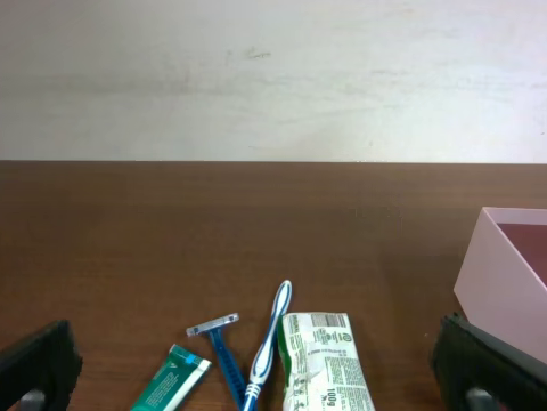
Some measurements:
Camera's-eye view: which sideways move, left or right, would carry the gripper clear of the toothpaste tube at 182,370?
right
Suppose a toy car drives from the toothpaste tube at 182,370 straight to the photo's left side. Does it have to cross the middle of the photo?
no
